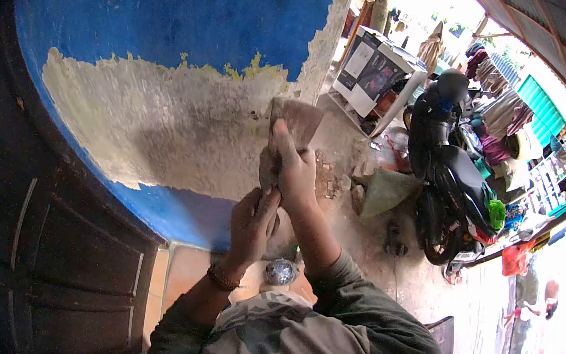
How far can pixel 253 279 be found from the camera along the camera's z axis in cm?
121.3

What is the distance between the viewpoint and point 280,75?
0.242 m

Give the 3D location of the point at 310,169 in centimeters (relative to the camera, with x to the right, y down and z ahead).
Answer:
(3.5, -0.9, 27.2)

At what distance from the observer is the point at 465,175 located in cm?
105.4

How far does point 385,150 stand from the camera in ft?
6.302

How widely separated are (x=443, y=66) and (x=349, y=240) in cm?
266.3

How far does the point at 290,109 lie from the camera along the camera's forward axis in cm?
27.5

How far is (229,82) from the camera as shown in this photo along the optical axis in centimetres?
25.7

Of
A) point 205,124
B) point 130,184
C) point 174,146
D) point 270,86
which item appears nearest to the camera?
point 270,86

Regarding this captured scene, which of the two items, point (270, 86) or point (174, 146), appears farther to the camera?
point (174, 146)

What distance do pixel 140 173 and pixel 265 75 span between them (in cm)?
45.8

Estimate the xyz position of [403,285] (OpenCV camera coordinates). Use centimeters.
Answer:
(94.6, 85.2, 133.7)

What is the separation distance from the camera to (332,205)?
1559 mm

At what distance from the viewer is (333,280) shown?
1.037ft

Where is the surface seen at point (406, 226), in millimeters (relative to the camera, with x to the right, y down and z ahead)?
(1016, 408, 1517)

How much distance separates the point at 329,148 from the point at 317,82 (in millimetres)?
1591

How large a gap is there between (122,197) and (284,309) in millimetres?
690

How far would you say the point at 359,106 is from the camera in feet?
6.243

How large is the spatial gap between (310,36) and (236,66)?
96 mm

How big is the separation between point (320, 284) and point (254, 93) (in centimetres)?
31.8

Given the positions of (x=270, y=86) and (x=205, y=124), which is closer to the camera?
(x=270, y=86)

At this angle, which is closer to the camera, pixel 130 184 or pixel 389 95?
pixel 130 184

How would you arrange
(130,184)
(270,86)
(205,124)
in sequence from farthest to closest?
(130,184)
(205,124)
(270,86)
